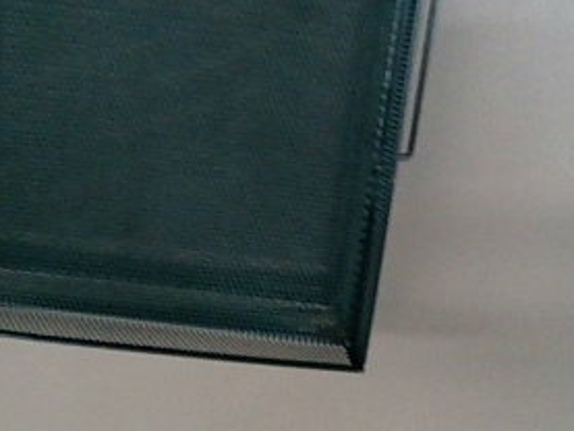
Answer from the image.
Input: Does the surface at column 127, row 181 fall at a range of less than 100 cm from the camera?
Output: yep
Input: What's the distance between the surface at column 181, row 137 and the surface at column 127, row 181? Round it.
Output: 5 cm
Input: What's the z-distance of the surface at column 564, row 241 from the camera? Round it.
Output: 55 cm
Input: Please estimate how far the surface at column 141, row 144 lies from the surface at column 177, row 253. Round it.
Output: 8 cm
Input: what is distance of the surface at column 141, row 144 to the camera
Round it.
Output: 50 cm
Input: Need depth of the surface at column 177, row 253 from the camera. Round it.
Output: 53 cm
Input: Compute the depth of the surface at column 363, row 413 in camera coordinates. Round it.
Output: 57 cm
Input: Need depth of the surface at column 175, row 228 from the camera. Round it.
Output: 52 cm
